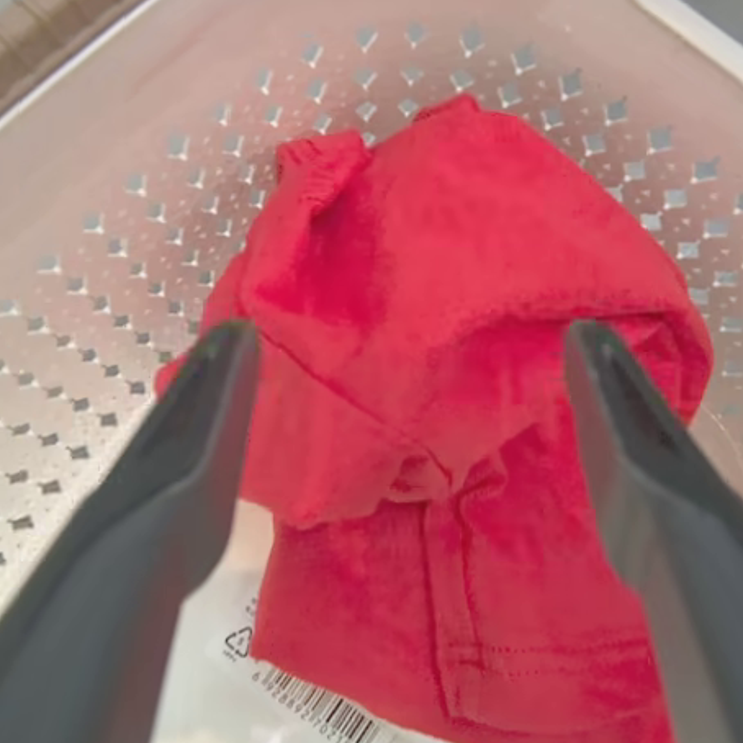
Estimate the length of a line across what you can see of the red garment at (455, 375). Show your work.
Real size ≈ 14.0 cm
Edges: (432, 734), (473, 102)
Apparent size = √((473 - 432)² + (734 - 102)²) = 633 px
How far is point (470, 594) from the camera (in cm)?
17.5
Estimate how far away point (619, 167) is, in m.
0.19
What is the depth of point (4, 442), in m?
0.21
